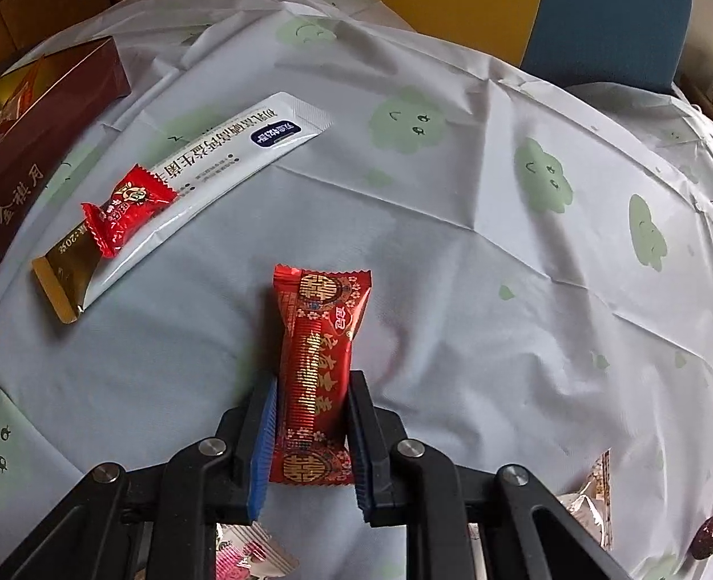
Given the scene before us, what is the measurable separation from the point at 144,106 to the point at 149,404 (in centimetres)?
20.3

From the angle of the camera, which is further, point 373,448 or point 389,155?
point 389,155

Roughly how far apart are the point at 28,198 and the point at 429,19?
0.821 m

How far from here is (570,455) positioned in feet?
0.389

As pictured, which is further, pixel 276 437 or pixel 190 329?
pixel 190 329

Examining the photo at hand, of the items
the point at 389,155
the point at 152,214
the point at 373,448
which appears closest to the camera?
the point at 373,448

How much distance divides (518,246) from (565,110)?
0.589 ft

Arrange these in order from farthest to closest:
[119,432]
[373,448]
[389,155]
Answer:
[389,155] → [119,432] → [373,448]

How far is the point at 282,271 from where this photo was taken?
130mm

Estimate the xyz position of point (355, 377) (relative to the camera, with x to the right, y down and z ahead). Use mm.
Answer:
(0, 29, 116)

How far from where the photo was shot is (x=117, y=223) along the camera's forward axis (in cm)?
11.6

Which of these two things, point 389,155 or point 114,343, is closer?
point 114,343

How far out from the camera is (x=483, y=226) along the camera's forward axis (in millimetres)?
164

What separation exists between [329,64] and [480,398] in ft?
0.761

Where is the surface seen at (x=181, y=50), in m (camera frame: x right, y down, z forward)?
(-0.138, -0.202, 0.216)

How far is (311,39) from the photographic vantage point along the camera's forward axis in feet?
0.764

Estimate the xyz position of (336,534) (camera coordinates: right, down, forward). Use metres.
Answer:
(-0.004, 0.083, 0.099)

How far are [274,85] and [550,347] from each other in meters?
0.222

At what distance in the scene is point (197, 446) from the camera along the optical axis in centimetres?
7.3

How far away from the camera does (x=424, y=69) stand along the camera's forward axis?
224mm

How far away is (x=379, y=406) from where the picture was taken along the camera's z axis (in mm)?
122

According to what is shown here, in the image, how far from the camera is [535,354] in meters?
0.138
